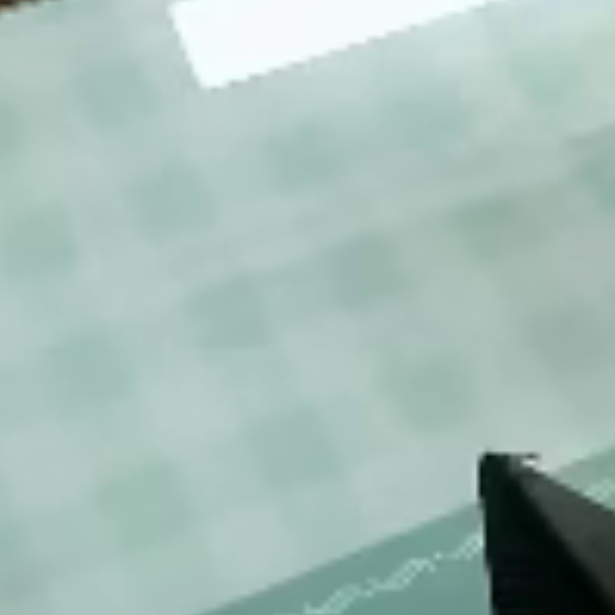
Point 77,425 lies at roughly 726mm from the camera.
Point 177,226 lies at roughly 785mm from the camera.
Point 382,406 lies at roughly 748mm from the camera.
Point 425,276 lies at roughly 786mm from the camera.
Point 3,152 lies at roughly 797mm from the camera.
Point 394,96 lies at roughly 839mm from the camera.
